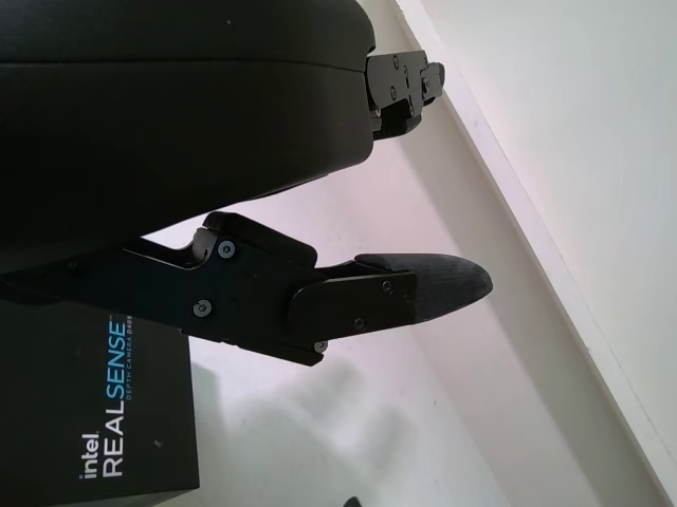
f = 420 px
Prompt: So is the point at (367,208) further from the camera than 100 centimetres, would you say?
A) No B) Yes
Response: A

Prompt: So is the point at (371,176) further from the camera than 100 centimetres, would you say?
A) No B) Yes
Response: A

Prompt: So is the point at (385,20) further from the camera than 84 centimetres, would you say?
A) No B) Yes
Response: A

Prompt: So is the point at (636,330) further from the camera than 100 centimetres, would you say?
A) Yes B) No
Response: B

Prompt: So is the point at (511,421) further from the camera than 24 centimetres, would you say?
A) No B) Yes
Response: B

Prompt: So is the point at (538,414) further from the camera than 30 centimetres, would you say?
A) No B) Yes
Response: B

